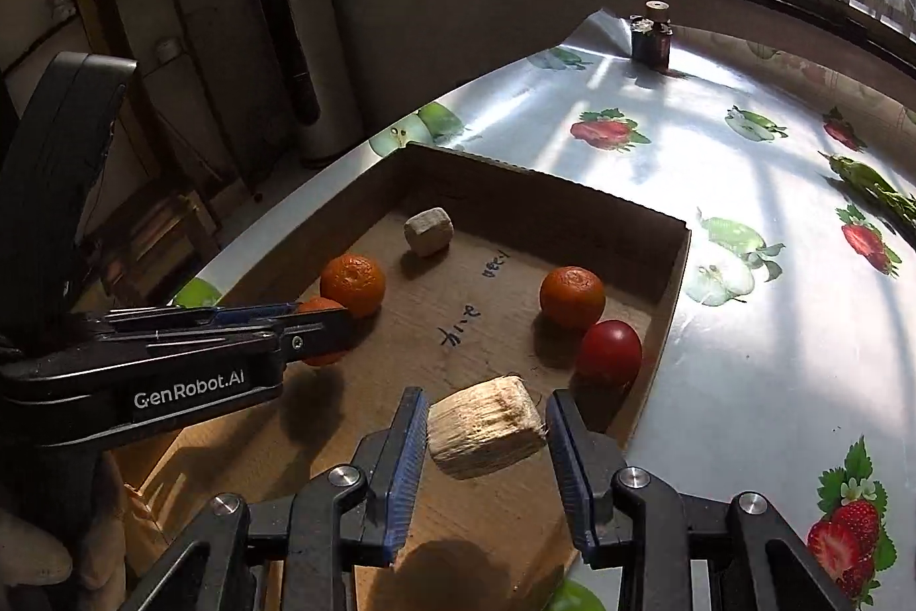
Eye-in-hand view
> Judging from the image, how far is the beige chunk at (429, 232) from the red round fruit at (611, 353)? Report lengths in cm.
12.5 centimeters
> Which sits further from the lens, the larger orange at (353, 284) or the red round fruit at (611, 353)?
the larger orange
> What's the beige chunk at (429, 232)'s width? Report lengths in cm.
2.9 centimeters
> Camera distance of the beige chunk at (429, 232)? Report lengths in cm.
23.4 centimeters
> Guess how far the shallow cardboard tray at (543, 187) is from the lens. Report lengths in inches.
9.4 inches
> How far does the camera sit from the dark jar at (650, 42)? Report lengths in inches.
17.5 inches
